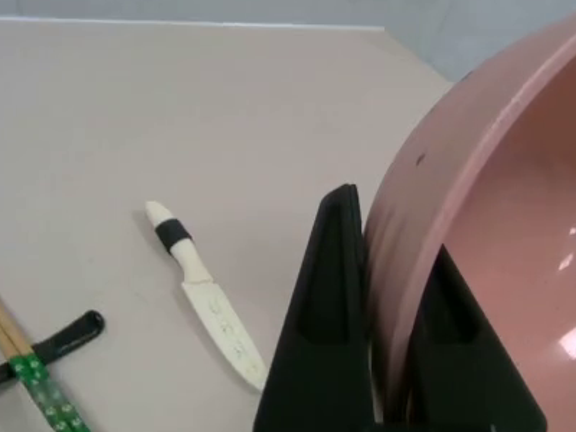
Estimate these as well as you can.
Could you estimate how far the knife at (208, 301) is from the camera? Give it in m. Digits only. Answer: 0.382
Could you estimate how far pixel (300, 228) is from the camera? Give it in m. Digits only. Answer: 0.482
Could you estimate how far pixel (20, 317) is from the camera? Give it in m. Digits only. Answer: 0.353
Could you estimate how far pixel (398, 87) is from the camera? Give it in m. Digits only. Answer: 0.799
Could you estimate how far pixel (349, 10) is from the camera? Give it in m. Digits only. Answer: 0.910
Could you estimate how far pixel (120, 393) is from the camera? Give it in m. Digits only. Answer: 0.324
